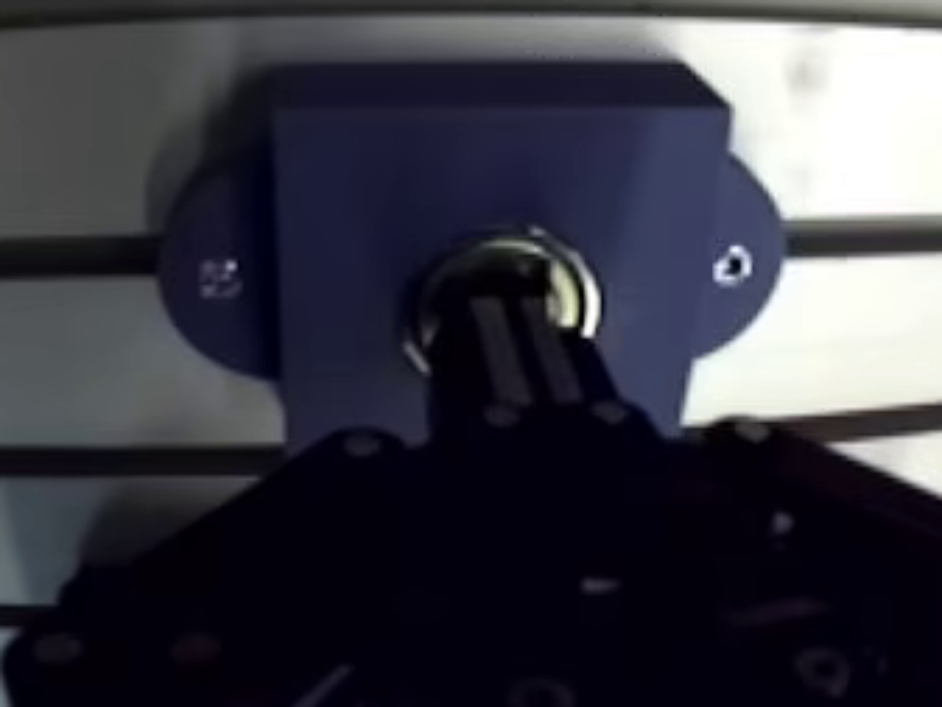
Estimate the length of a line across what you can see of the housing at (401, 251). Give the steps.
Real span ≈ 11.8 cm
Edges: (156, 268), (781, 226)
Span in the image = sqrt((781 - 156)^2 + (268 - 226)^2) = 626 px
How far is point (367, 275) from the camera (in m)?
0.178
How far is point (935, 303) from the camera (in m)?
0.210
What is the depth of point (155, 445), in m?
0.222
